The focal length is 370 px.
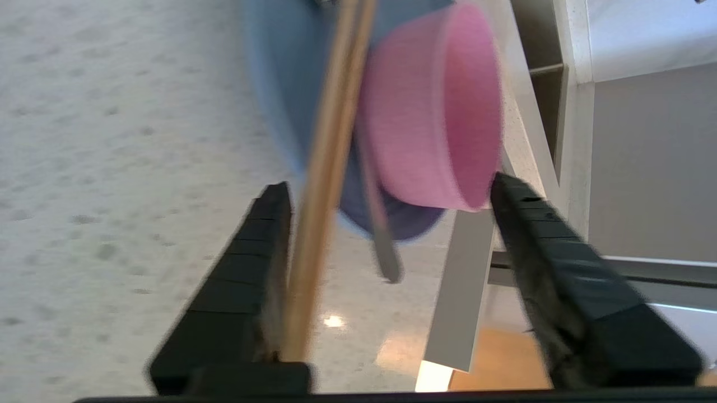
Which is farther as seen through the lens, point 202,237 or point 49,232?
point 202,237

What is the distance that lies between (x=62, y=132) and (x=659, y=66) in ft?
3.93

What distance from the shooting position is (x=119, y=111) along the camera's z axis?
113mm

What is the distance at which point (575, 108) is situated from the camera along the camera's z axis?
0.94 m

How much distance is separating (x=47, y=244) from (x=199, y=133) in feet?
0.19

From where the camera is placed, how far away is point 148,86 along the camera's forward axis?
0.12 m

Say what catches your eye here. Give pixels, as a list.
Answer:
- bowl [430, 111]
- spoon handle [381, 240]
- chopsticks [325, 168]

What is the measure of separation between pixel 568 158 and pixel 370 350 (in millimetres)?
819

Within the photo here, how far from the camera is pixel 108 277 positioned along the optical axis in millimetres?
111

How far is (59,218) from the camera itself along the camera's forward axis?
0.10 meters

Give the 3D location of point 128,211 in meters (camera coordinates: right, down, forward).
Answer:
(-0.074, 0.002, 0.115)

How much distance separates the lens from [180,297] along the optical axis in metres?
0.13

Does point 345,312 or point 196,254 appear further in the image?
point 345,312

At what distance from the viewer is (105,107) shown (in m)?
0.11

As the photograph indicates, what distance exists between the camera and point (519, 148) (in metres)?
0.57

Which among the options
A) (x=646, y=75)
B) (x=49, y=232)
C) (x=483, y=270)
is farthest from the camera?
(x=646, y=75)

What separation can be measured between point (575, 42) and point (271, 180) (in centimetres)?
103.1

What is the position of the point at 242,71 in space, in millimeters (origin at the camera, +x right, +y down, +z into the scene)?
(-48, -55, 148)
